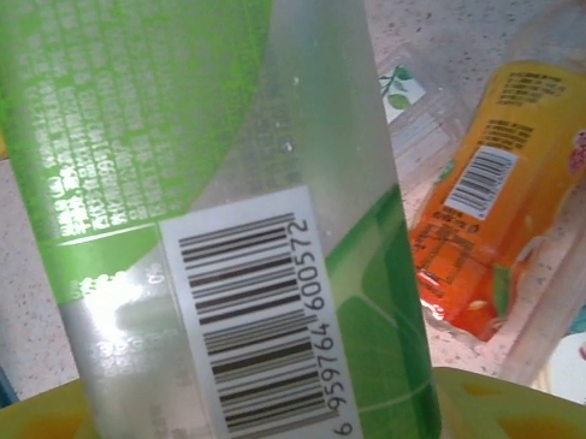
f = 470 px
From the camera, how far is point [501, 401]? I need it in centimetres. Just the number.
7.3
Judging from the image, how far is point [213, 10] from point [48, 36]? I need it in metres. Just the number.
0.019
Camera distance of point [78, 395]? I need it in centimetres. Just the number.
7.6
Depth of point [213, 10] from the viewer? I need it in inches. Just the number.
2.1
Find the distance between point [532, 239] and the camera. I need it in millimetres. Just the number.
205
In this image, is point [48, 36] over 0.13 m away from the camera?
no
